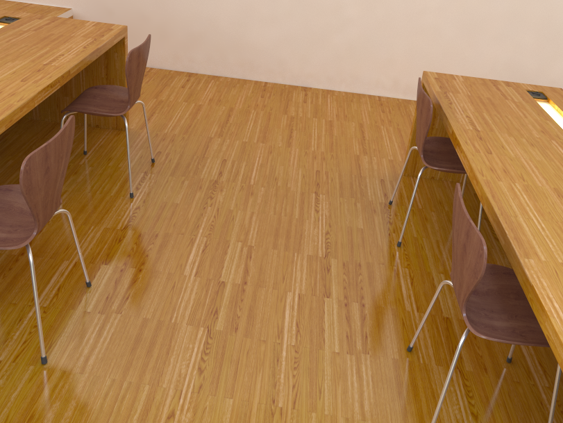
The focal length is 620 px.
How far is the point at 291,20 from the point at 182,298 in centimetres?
285

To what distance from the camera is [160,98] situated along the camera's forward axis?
4.19m

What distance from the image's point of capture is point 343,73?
185 inches

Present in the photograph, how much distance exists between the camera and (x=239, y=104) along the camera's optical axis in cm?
426

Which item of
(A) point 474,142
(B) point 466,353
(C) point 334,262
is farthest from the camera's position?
(C) point 334,262

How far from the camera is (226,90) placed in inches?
177

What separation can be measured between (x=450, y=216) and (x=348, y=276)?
2.79 feet

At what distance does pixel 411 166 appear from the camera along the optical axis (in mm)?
3466

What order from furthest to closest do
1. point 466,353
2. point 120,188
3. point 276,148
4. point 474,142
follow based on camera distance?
1. point 276,148
2. point 120,188
3. point 474,142
4. point 466,353

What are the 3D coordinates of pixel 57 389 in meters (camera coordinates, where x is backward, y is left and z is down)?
(-1.90, 0.67, 0.53)

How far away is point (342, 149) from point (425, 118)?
1189 mm

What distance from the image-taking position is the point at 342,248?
275cm

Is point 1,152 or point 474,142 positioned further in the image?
point 1,152

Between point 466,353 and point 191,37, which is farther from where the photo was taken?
point 191,37

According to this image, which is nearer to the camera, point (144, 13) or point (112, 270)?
point (112, 270)

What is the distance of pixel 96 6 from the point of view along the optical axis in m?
4.59

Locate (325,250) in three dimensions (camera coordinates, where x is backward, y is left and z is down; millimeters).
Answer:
(-2718, -194, 171)

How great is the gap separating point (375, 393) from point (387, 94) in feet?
10.5

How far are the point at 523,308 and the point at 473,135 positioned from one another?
862mm

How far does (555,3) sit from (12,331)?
4.13 m

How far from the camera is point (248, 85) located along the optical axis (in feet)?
15.3

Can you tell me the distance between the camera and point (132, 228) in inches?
107

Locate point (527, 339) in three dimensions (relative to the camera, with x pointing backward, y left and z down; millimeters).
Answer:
(-1692, -683, 357)
